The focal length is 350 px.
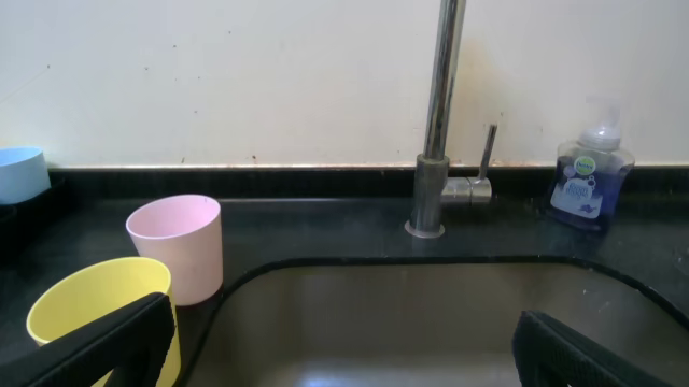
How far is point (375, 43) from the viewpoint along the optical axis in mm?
436

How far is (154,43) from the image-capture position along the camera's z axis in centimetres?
42.7

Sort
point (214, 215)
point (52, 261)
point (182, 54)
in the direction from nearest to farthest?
point (214, 215) → point (52, 261) → point (182, 54)

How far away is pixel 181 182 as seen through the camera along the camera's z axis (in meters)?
0.491

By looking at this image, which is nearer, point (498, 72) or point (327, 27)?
point (327, 27)

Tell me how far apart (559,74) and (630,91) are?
10.8 cm

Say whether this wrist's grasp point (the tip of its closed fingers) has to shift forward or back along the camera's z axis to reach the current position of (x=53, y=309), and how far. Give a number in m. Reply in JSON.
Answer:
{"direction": "forward", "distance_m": 0.120}

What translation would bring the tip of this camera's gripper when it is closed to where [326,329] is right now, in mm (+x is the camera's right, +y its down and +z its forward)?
(-20, 123, 321)

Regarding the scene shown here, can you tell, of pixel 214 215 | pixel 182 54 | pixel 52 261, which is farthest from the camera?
pixel 182 54

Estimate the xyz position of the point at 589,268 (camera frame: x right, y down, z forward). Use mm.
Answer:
(273, 79, 389)

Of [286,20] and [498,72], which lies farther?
[498,72]

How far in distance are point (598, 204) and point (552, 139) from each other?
0.117 metres

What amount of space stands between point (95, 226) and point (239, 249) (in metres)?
0.205

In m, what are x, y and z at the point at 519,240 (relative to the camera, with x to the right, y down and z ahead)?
(0.212, 0.052, 0.422)

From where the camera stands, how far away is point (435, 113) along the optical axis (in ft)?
1.231

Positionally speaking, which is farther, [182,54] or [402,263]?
[182,54]

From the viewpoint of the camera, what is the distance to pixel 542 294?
1.347ft

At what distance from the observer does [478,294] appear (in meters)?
0.409

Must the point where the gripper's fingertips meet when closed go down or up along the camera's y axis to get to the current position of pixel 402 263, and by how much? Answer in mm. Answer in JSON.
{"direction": "down", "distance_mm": 40}

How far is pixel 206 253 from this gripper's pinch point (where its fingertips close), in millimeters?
239

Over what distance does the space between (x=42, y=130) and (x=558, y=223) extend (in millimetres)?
693

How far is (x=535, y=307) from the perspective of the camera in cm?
41.8

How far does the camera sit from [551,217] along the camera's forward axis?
471mm

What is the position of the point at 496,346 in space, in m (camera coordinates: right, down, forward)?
(0.194, 0.190, 0.443)

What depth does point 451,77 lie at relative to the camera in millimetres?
361

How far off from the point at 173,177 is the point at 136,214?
0.198 meters

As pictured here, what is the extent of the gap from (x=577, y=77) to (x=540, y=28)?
0.088 m
